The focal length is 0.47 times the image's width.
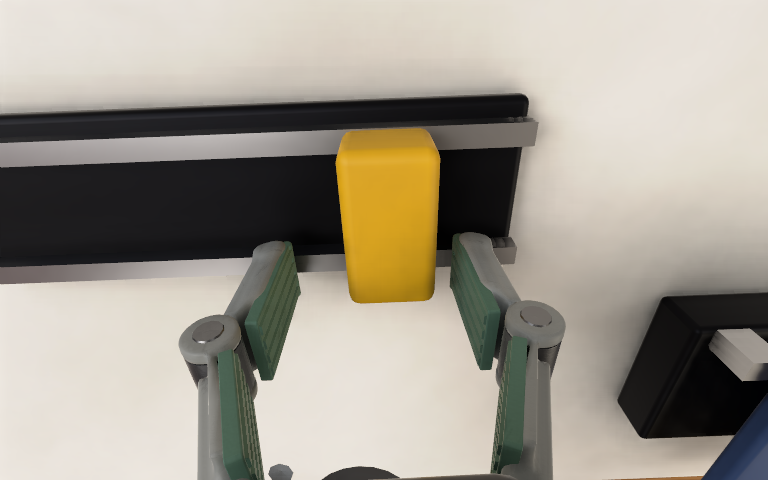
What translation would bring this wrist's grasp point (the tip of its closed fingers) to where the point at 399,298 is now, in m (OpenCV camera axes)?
(0.009, 0.005, -0.008)

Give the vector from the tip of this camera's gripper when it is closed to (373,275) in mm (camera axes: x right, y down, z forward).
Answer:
(0, -3, -13)

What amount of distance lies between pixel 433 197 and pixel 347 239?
0.097ft

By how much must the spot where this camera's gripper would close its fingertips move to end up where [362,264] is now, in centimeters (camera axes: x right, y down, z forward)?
(-0.3, -0.7, -1.6)

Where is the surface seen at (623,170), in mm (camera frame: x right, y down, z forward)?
(95, -28, 148)

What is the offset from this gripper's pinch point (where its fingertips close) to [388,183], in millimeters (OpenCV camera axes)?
(5, -31, -29)

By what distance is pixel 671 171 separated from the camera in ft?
0.487

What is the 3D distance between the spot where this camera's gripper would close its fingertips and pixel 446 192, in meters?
0.044

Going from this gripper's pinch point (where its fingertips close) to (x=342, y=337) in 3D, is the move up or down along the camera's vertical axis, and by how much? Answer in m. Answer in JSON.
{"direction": "down", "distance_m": 0.035}

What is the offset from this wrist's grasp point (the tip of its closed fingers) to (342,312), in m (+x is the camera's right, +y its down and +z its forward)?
(-0.017, 0.020, 0.047)

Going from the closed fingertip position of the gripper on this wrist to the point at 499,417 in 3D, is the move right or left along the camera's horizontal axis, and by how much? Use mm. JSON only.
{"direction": "right", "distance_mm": 29}

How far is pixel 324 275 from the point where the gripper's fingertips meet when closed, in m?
0.042

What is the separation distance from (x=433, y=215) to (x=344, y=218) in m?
0.027

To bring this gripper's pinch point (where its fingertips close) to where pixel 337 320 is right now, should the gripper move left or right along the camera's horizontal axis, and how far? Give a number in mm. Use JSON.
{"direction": "left", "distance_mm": 19}

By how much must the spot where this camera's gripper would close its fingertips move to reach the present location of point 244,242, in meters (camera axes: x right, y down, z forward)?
(-0.053, -0.014, 0.016)

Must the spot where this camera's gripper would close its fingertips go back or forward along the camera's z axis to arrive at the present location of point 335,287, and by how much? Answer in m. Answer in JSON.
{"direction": "forward", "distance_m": 0.039}

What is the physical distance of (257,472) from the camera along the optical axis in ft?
0.263

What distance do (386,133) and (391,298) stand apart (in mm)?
54

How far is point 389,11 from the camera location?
11.9cm

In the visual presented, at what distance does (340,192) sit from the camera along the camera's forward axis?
0.109 metres
